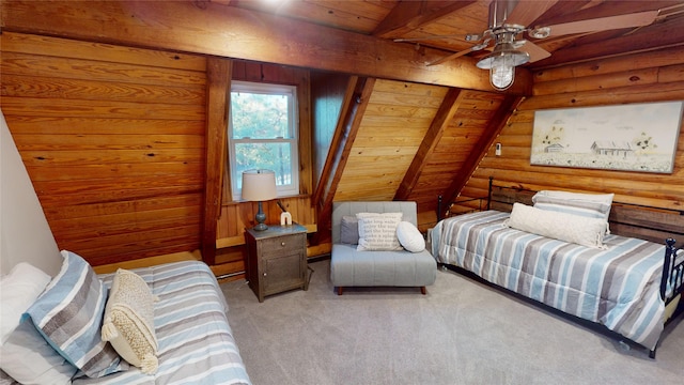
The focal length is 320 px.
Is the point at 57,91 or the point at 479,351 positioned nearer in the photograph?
the point at 57,91

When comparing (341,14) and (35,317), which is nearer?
(35,317)

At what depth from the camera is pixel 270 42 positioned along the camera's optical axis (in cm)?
191

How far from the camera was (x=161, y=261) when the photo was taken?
118 inches

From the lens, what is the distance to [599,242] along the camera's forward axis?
8.56ft

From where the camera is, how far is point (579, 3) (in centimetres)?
221

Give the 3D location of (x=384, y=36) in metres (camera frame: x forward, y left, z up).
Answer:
(2.29, -0.30, 1.12)

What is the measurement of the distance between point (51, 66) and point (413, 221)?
2.98 meters

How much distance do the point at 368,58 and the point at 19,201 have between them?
2345 millimetres

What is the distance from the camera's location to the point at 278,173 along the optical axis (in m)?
3.31

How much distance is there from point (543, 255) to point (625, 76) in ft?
5.94

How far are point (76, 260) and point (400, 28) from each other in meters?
2.33

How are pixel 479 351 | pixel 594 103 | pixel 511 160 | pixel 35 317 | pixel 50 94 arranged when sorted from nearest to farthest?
pixel 35 317
pixel 50 94
pixel 479 351
pixel 594 103
pixel 511 160

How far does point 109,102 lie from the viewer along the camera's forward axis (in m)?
1.89

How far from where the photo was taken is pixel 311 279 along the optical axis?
3.30 meters

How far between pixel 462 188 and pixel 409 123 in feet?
5.95

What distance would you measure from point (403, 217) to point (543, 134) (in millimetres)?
1786

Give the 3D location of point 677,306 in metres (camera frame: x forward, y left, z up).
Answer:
(2.49, -2.61, -0.89)

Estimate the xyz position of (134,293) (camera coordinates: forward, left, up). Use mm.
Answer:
(1602, 1041, -506)

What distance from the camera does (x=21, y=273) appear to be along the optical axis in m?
1.46

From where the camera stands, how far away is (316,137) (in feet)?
10.5

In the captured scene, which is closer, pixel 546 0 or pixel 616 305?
pixel 546 0

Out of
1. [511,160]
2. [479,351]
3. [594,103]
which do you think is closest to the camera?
[479,351]
